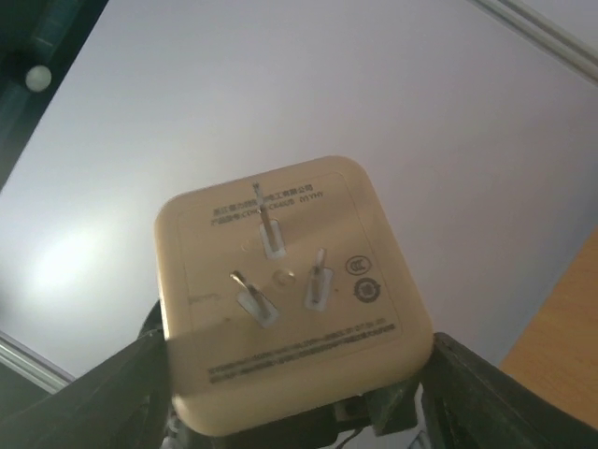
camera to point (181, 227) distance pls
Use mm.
Depth: 97 mm.
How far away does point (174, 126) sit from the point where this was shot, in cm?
That's 66.9 cm.
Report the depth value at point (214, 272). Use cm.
Approximately 9.1 cm.
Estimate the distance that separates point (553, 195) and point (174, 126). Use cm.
Estimated: 70.2 cm.
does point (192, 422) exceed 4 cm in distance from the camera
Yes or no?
Yes.
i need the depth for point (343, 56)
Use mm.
It's about 652 mm away.
